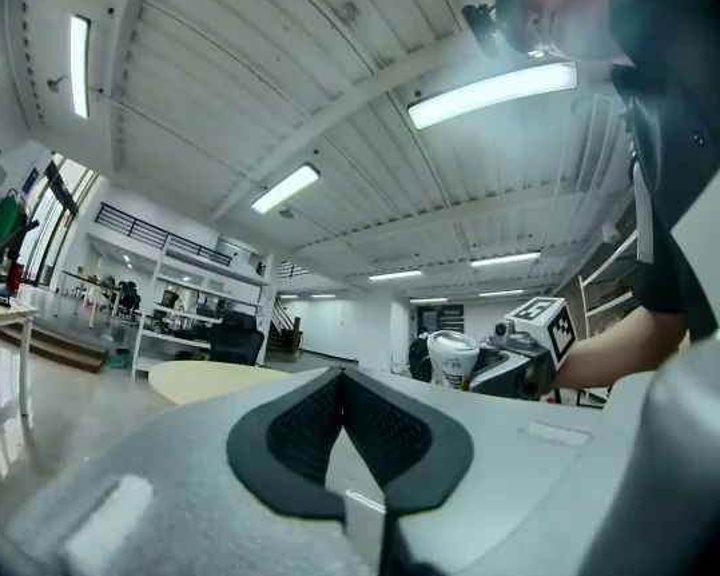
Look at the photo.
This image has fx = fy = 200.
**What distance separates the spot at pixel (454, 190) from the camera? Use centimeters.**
226.2

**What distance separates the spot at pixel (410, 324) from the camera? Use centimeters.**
587.9

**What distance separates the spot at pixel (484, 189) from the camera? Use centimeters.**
215.2

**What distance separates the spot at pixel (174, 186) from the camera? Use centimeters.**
222.5

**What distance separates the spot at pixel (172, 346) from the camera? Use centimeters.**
246.9

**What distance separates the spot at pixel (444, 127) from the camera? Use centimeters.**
145.9

